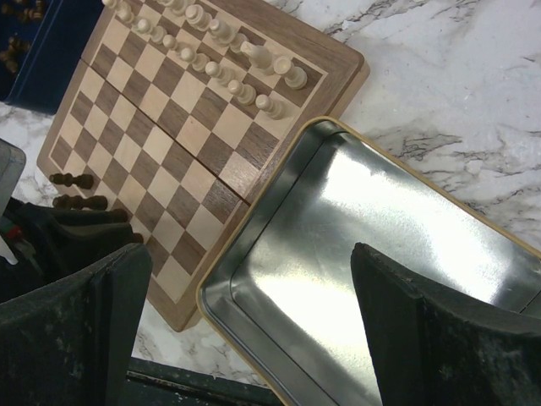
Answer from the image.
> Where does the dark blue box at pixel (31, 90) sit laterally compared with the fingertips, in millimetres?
Close to 266 mm to the left.
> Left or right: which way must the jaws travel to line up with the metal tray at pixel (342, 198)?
My answer: right.
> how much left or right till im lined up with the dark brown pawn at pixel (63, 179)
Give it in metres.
0.197 m to the left, approximately.
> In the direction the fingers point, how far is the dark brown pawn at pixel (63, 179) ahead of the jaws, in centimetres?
Still 18.0 cm.
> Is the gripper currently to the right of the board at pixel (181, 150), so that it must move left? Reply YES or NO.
YES
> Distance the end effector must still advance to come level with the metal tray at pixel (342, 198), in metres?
The metal tray at pixel (342, 198) is 0.112 m ahead.
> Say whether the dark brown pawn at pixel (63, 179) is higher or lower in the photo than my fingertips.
The dark brown pawn at pixel (63, 179) is higher in the photo.
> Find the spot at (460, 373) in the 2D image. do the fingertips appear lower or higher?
In the 2D image, the fingertips appear higher than the spot at (460, 373).
